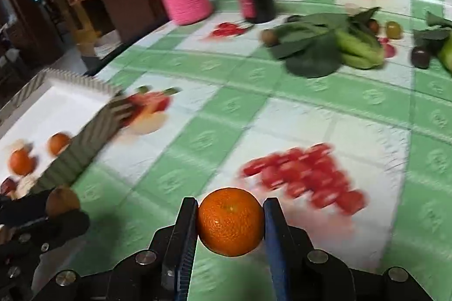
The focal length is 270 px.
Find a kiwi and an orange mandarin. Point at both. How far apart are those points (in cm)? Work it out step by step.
Kiwi: at (62, 200), depth ≈ 14.9 cm
Orange mandarin: at (230, 221), depth ≈ 10.5 cm
Offset in the image plane ≈ 10.8 cm
Depth offset = 14.9 - 10.5 = 4.4 cm
Total distance = √(offset in the image plane² + depth offset²) = √(10.8² + 4.4²) = 11.7 cm
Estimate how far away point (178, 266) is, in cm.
7.5
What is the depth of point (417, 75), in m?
0.232
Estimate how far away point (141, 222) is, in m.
0.192
